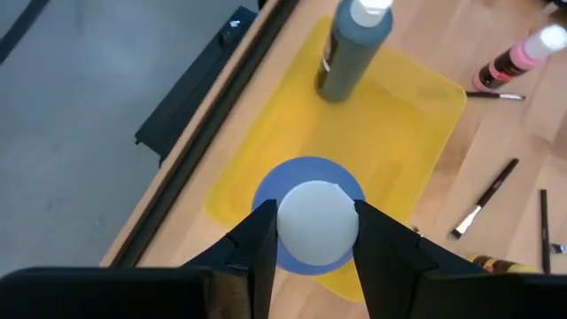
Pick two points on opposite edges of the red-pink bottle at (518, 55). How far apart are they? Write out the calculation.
Physical size ≈ 3.0 cm
Edge pixels: (513, 47), (527, 70)
Size in pixels = sqrt((527 - 513)^2 + (70 - 47)^2) = 27 px
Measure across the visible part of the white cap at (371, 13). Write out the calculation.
Physical size ≈ 2.5 cm
Edge pixels: (351, 13), (384, 13)
Size in pixels = 384 - 351 = 33 px
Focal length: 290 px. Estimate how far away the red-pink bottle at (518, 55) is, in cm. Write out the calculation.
Depth = focal length * physical size / size in pixels = 290 * 3.0 / 27 = 32.2 cm
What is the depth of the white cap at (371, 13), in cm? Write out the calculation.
Depth = focal length * physical size / size in pixels = 290 * 2.5 / 33 = 22.0 cm
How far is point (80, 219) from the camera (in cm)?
115.8
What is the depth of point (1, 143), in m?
1.20
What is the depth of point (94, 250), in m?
1.14
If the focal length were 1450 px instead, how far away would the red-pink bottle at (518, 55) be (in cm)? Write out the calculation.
Depth = focal length * physical size / size in pixels = 1450 * 3.0 / 27 = 161.1 cm
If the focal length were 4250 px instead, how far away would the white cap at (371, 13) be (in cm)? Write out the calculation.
Depth = focal length * physical size / size in pixels = 4250 * 2.5 / 33 = 322.0 cm
